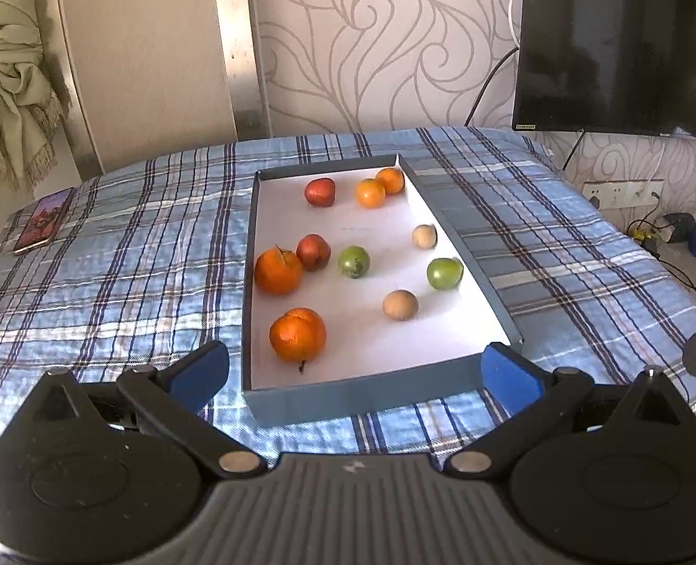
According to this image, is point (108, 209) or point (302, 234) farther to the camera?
point (108, 209)

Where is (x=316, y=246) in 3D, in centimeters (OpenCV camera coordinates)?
(-2.8, -3.1, 33.9)

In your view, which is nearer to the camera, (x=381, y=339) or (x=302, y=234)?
(x=381, y=339)

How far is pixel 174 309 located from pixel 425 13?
0.623m

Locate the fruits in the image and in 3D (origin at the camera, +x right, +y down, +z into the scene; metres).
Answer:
[351,260], at (0.003, -0.018, 0.326)

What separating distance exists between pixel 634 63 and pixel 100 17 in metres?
1.020

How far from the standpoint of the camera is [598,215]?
404 millimetres

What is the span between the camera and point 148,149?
2.041ft

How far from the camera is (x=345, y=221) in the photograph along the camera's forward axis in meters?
0.412

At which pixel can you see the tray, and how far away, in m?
[458,247], 0.317 m

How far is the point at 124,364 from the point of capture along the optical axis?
285mm

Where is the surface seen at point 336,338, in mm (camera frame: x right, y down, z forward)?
(-9, 42, 294)

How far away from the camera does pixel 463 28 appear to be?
585 mm

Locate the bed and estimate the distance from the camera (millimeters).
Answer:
[121, 266], 383 millimeters

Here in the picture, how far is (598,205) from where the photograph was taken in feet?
2.846

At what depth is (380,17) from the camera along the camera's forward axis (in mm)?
565

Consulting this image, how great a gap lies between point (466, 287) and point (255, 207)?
0.223 metres

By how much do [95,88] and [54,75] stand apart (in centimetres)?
9.2

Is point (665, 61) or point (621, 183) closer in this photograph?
point (665, 61)

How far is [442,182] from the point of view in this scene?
0.473 metres
